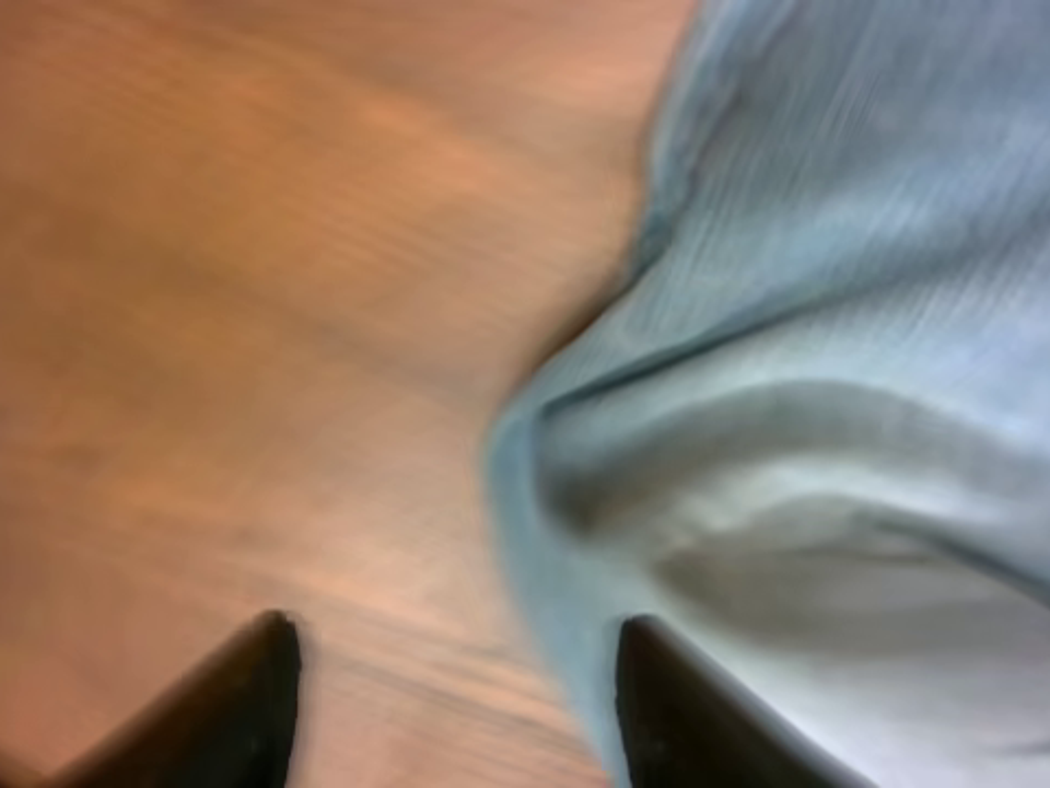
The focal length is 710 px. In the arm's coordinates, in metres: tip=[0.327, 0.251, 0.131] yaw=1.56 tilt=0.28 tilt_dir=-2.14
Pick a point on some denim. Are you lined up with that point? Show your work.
Denim: pixel (823, 462)
Going straight down, the gripper lands at: (562, 383)
Error right in the image ≈ 0.079 m
Error up in the image ≈ -0.018 m
Image right, in the arm's axes = (cos(yaw), sin(yaw)) = (cos(1.56), sin(1.56)) = (0.011, 1.000)
Image up, in the arm's axes = (-sin(yaw), cos(yaw)) = (-1.000, 0.011)
Move = error right × image right + error up × image up = 0.079 × (0.011, 1.000) + (-0.018) × (-1.000, 0.011) = (0.019, 0.079) m
New position = tip + move = (0.327, 0.251) + (0.019, 0.079) = (0.346, 0.330) m
Length of the move = √(0.019² + 0.079²) = 0.081 m
Lined up (within 0.02 m)? 0.081 ≥ 0.02, so no
